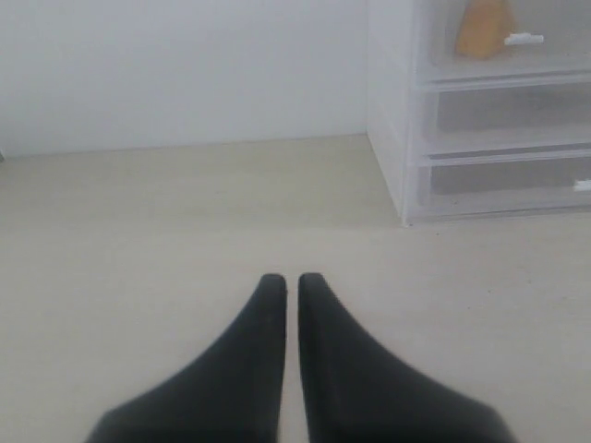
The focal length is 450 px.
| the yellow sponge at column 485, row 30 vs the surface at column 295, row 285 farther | The yellow sponge at column 485, row 30. |
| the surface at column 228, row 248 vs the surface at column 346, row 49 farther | The surface at column 346, row 49. |
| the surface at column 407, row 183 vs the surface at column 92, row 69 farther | The surface at column 92, row 69. |
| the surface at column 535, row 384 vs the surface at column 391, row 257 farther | The surface at column 391, row 257. |
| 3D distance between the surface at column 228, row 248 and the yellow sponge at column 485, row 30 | 31 cm. |
